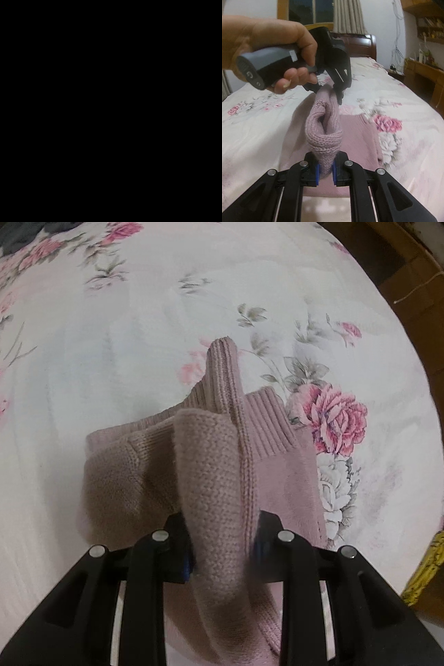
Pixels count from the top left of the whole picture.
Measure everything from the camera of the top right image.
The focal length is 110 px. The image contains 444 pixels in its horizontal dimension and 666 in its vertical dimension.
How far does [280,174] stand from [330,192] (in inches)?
6.19

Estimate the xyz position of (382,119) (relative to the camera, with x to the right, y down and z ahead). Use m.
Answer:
(0.186, 0.027, 0.359)

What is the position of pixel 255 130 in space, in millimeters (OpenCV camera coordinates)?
(-313, 77, 339)

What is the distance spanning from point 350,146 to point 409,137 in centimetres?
20.6

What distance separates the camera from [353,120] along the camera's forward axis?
1.206 ft

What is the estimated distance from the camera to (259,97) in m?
0.606

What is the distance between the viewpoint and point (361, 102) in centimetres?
47.3

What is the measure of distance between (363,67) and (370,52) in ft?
1.912

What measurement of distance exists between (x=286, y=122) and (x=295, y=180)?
37.4 centimetres

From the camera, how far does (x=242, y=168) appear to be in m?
0.188

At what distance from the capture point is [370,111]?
40.8cm

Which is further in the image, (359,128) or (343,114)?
(343,114)

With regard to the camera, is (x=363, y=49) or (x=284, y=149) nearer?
(x=284, y=149)

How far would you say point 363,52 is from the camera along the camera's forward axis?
1496mm

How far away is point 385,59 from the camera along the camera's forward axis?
161.2cm

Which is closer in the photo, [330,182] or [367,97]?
[330,182]

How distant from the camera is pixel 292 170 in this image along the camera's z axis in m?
0.065
